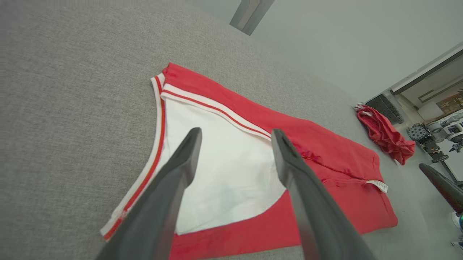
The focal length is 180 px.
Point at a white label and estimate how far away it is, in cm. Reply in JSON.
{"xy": [380, 184], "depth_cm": 29.3}
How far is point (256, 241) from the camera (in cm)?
16.6
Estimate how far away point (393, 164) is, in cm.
45.6
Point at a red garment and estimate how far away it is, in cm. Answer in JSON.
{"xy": [386, 137], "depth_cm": 41.8}
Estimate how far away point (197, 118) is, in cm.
18.5
